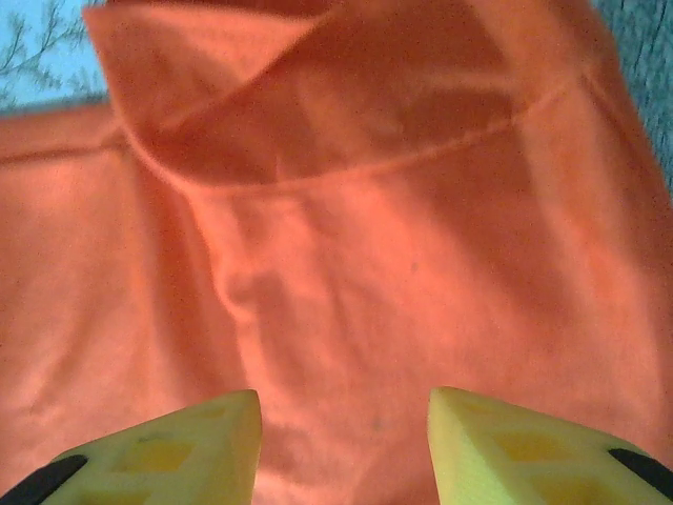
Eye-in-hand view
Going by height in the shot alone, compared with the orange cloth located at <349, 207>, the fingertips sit lower.
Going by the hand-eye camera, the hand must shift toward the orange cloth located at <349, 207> up.
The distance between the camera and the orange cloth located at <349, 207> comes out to 6 inches.
